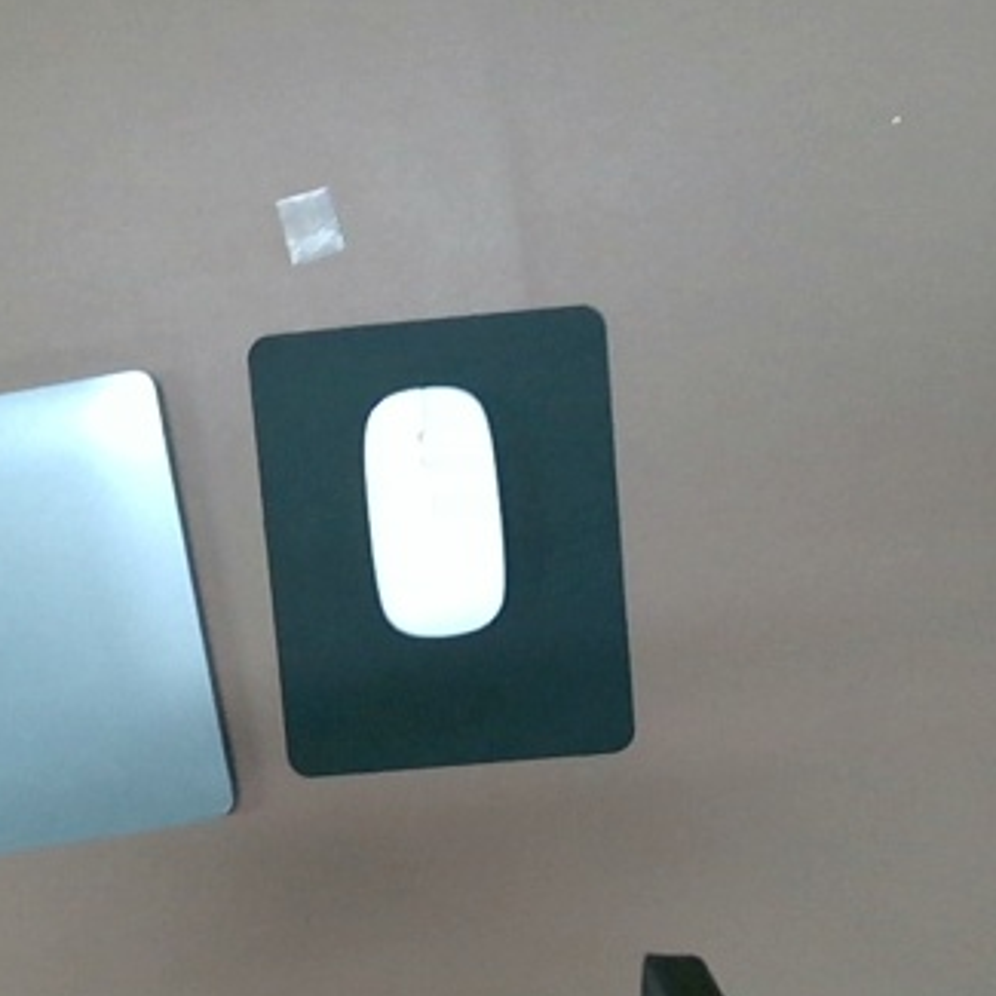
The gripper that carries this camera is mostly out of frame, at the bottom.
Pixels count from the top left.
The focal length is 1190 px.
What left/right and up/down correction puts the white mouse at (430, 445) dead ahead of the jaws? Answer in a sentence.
Relative to where the gripper currently aims, the white mouse at (430, 445) lies 38 mm right and 69 mm up.
